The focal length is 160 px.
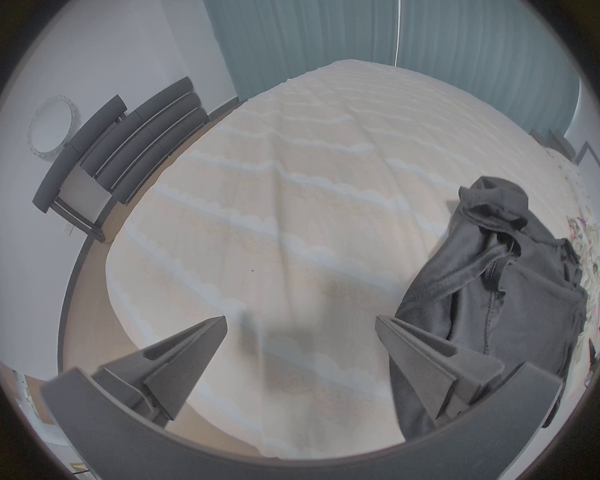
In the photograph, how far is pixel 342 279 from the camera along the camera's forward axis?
0.12m

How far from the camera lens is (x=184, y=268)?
138 mm

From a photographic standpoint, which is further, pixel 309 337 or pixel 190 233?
pixel 190 233

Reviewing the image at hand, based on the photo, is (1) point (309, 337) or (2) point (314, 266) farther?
(2) point (314, 266)

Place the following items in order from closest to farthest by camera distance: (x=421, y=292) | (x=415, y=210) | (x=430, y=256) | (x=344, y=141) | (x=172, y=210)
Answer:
(x=421, y=292), (x=430, y=256), (x=415, y=210), (x=172, y=210), (x=344, y=141)

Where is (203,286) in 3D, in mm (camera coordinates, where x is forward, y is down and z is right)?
(129, 42, -85)

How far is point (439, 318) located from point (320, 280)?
0.318ft

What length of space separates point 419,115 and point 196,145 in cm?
43.4

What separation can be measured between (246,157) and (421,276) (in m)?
0.24

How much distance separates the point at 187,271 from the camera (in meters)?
0.14

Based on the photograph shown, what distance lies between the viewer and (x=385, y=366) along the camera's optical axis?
0.289 feet

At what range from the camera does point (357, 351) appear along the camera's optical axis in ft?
0.32

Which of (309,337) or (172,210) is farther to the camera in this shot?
(172,210)

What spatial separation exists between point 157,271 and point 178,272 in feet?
0.11

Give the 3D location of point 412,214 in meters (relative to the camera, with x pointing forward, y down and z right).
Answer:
(0.134, -0.023, 0.108)

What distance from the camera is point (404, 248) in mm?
124

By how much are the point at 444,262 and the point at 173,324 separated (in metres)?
0.24

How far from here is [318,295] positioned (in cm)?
11.8

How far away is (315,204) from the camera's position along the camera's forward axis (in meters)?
0.15

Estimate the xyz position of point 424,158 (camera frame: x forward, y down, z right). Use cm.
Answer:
(17.0, -10.9, 16.8)

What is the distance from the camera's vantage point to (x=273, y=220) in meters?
0.15

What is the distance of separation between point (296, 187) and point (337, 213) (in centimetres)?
5.4

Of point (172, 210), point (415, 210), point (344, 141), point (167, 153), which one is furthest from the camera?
point (167, 153)
